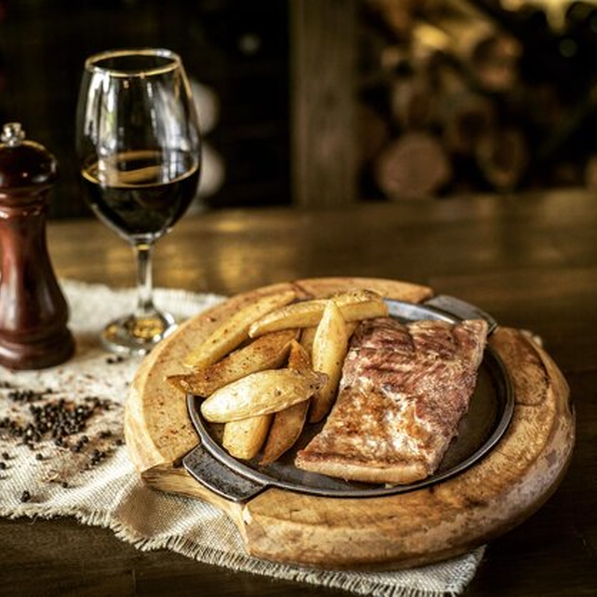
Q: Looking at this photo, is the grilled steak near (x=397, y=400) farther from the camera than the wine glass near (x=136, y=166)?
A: no
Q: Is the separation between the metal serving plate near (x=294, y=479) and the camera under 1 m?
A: yes
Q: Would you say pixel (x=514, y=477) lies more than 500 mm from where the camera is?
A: yes
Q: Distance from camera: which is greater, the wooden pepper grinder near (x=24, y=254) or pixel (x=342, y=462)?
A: wooden pepper grinder near (x=24, y=254)
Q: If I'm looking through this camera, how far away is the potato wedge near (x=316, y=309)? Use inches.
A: 35.8
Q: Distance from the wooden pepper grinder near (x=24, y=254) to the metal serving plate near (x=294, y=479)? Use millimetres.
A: 276
